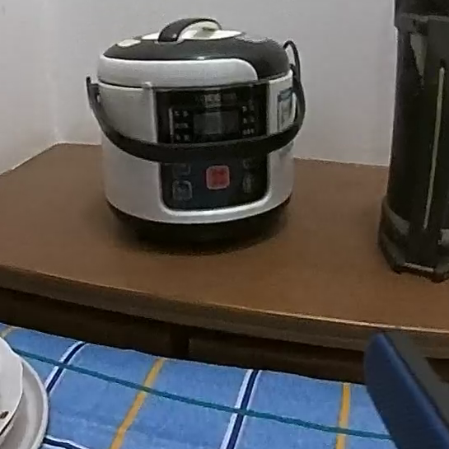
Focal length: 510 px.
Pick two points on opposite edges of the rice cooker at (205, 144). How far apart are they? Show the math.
Actual span ≈ 22.5 cm
Endpoints: (183, 19), (222, 240)
Span in the image = √((222 − 183)² + (240 − 19)²) = 224 px
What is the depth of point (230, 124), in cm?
46.4
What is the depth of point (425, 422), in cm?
8.1
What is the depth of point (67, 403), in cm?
38.1
